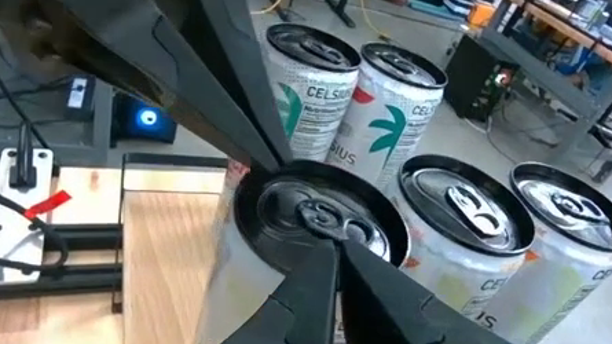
Depth of the spot at [438, 121] from the viewer, in feet?
Answer: 10.2 ft
I need to know which is nearer the camera, the spot at [77, 84] or the spot at [352, 28].
Answer: the spot at [77, 84]
What's the z-distance of the spot at [561, 48] from the camera, in feet?
Answer: 10.7 ft
Report the depth value at the spot at [149, 3]. [feet]
Answer: 0.4 ft
Of the spot at [449, 87] and the spot at [400, 76], which has the smaller depth?
Answer: the spot at [400, 76]
Using depth, how far is the spot at [438, 121] from the spot at [561, 48], in feet?
Answer: 3.6 ft
